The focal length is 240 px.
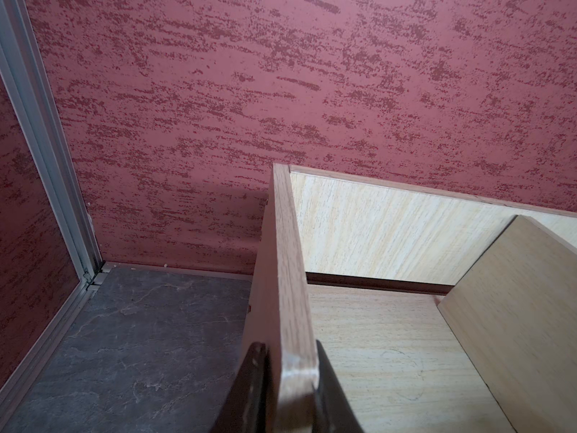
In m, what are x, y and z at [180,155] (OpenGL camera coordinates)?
(-0.183, 0.096, -0.406)

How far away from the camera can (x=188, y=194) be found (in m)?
0.448

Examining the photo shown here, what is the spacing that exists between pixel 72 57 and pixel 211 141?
0.653 feet

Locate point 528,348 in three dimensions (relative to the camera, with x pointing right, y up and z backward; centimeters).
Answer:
(17.1, -8.8, -17.5)

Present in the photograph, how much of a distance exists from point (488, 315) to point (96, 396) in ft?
1.562

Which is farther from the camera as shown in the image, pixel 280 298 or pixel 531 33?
pixel 531 33

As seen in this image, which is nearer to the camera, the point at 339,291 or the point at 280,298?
the point at 280,298

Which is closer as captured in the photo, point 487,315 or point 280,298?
point 280,298

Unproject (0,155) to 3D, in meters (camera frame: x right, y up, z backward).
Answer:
(-0.375, 0.075, -0.310)

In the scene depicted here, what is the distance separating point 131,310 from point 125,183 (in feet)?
0.698

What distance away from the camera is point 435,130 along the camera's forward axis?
0.410 m

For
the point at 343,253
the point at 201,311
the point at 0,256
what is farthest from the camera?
the point at 201,311

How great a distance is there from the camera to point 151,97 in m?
0.353

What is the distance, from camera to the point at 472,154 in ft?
1.443

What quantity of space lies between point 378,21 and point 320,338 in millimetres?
365

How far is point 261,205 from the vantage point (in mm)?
473

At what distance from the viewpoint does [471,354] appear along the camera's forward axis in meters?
0.212

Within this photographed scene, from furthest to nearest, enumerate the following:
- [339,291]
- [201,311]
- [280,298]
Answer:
[201,311] > [339,291] > [280,298]

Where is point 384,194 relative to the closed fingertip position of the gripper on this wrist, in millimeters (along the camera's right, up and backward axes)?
(69, 64, -76)

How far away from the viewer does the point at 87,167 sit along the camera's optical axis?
0.406 meters

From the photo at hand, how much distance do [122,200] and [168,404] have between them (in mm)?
326

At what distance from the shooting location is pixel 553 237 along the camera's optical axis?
17.1 centimetres

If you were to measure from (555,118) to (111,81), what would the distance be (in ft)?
2.306

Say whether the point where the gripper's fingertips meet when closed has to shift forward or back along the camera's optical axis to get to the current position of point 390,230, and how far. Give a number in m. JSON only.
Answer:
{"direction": "forward", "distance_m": 0.094}

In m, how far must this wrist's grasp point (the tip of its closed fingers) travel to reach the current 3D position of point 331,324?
0.125

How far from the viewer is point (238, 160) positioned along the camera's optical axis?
41.7 centimetres

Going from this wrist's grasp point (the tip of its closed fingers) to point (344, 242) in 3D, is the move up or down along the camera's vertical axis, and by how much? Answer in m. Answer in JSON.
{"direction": "up", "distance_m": 0.031}
